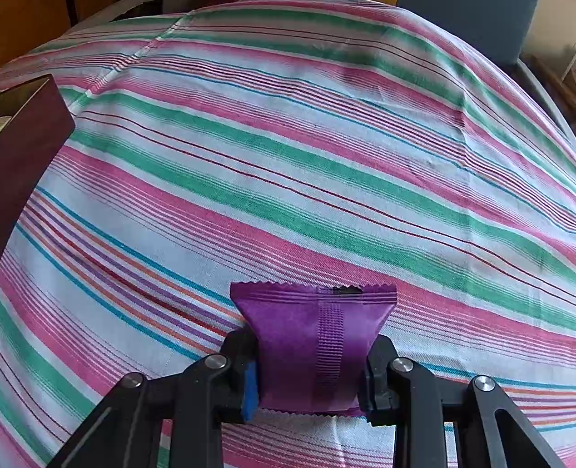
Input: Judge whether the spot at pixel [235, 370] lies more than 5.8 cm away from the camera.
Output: Yes
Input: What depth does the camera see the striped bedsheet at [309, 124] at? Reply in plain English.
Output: Around 18.0 cm.
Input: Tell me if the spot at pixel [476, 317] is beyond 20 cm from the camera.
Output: No
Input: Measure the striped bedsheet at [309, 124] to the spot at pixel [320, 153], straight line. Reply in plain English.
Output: approx 2.9 cm
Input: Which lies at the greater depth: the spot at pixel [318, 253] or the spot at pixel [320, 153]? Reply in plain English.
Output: The spot at pixel [320, 153] is farther.
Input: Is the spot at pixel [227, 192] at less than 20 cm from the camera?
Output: Yes
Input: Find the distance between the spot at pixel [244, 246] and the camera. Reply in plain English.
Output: Approximately 13.4 cm.
